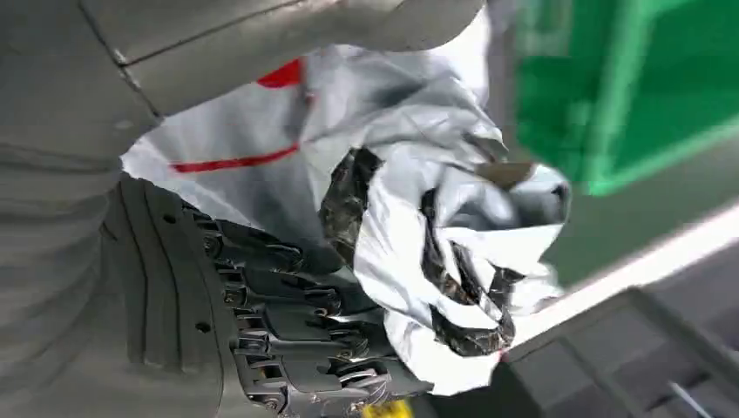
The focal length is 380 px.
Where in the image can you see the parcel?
(436, 235)

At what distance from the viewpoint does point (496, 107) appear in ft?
1.202

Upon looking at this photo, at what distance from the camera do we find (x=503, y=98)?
14.28 inches
